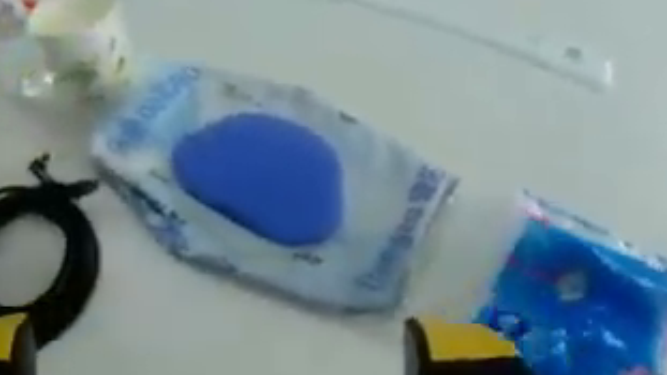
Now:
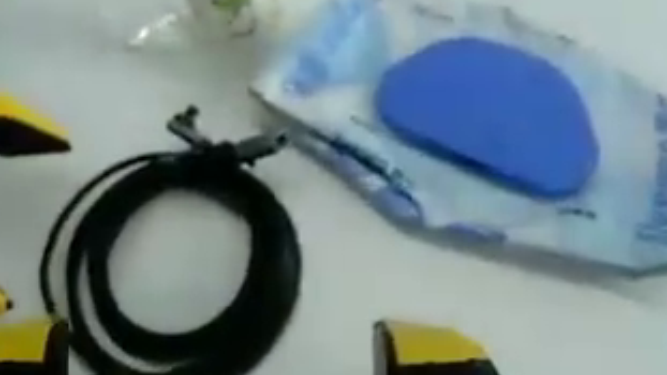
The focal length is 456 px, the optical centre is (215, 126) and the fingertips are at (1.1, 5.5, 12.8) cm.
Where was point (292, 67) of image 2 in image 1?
[116, 131]
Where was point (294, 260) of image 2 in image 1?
[94, 266]
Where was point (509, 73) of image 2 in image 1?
[283, 145]
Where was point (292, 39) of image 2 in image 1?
[120, 109]
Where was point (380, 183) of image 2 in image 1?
[159, 220]
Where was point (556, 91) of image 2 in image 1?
[319, 162]
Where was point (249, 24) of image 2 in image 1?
[99, 91]
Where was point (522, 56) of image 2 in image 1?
[300, 131]
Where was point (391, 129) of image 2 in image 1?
[180, 182]
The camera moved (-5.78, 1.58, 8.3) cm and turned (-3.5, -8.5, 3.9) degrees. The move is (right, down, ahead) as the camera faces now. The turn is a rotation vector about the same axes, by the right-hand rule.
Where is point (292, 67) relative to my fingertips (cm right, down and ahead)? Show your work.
In image 1: (116, 131)
Lens distortion: small
Without the rotation = (116, 131) rotated by (3.5, 8.5, -3.9) degrees = (185, 108)
Shift in x = 185 - 292 = -107 px
Pixels from centre = 185 - 215 = -30 px
Depth = (focal length * move right - pixels from centre * move ahead) / shift = (456 * (-5.78) - (-30) * 8.3) / (-107) = (-2635.68 - (-249)) / (-107) = -2386.68 / (-107) = 22.3 cm
Right of the camera = (x - centre x) * depth / focal length = (292 - 215) * 22.3 / 456 = 3.8 cm
Down from the camera = (y - centre y) * depth / focal length = (67 - 126) * 22.3 / 456 = -2.9 cm
From the fingertips = (right, down, depth) - fingertips = (3.8, -2.9, 22.3) - (1.1, 5.5, 12.8) = (2.7, -8.4, 9.5) cm
Would closing now pinch that exact spot? no
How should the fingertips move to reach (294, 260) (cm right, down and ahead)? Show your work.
In image 1: (94, 266)
Lens distortion: too large to triangulate
Depth ≈ 16.7 cm
Right of the camera ≈ 3.0 cm
Down from the camera ≈ 5.1 cm
From the fingertips = (right, down, depth) - fingertips = (3.0, 5.1, 16.7) - (1.1, 5.5, 12.8) = (1.9, -0.4, 3.9) cm
Would closing now pinch that exact spot? no
